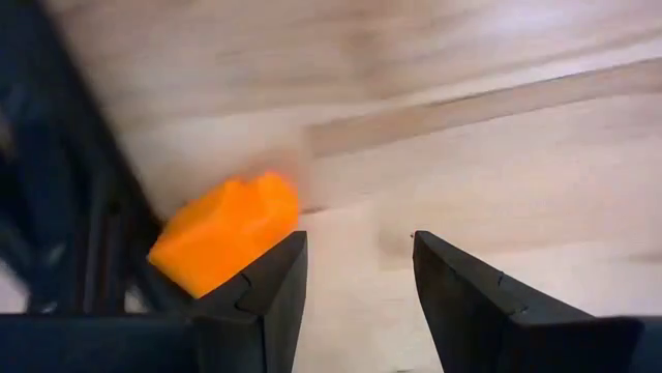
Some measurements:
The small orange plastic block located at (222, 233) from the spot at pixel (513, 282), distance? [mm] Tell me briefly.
Estimated: 103 millimetres.
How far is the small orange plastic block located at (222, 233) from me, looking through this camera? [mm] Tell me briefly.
Somewhere near 133 millimetres.
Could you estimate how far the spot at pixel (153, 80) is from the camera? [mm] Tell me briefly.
Somewhere near 139 millimetres.
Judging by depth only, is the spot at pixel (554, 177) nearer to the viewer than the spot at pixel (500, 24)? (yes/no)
No
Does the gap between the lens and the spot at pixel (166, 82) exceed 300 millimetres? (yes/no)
No
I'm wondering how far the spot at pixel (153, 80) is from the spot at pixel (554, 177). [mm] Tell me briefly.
Somewhere around 184 millimetres.
